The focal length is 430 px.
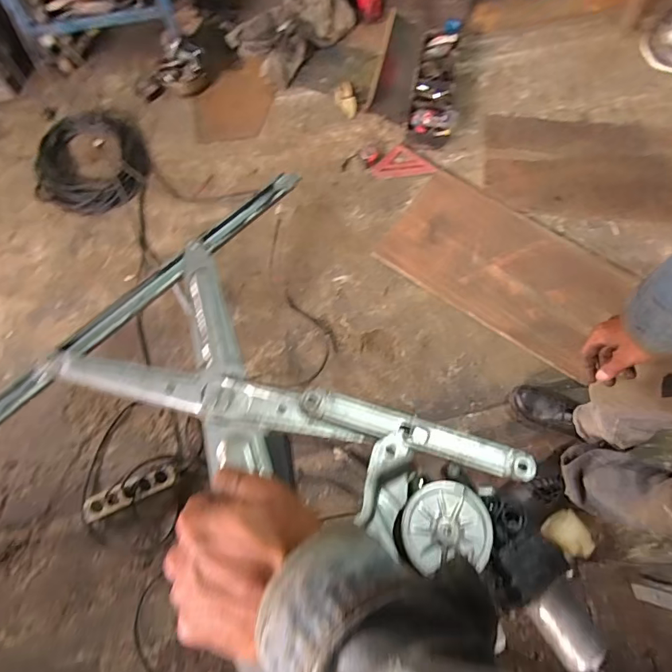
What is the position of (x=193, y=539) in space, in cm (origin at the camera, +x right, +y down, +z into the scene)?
(-8.3, 11.9, 25.4)

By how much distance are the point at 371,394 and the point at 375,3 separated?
165.2 cm

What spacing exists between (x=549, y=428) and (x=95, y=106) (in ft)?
6.919

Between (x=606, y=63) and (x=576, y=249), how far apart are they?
37.45 inches

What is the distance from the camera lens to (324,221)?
1494 mm

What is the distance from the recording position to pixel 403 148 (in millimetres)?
1565

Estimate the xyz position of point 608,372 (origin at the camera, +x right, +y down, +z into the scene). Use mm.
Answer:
(353, 48, 564)

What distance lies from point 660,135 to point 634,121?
0.333 ft

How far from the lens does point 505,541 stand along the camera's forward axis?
0.916 feet

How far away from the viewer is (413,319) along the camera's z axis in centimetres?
133.9

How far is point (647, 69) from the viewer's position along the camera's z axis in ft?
5.638

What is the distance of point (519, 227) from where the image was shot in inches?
56.54

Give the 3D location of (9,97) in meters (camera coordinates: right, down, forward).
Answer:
(-1.363, -0.997, 1.815)

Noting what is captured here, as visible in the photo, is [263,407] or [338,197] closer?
[263,407]

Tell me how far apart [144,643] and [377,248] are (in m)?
1.250

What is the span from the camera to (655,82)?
166.6cm

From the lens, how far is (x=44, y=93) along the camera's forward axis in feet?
5.675

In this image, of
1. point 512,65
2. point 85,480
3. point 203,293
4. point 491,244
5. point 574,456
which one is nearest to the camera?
point 203,293

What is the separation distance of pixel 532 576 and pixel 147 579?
112.7 centimetres

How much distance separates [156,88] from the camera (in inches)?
69.22

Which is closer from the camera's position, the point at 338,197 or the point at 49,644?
the point at 49,644

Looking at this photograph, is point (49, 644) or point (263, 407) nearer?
point (263, 407)

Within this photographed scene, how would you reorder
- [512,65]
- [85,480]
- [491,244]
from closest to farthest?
[85,480]
[491,244]
[512,65]
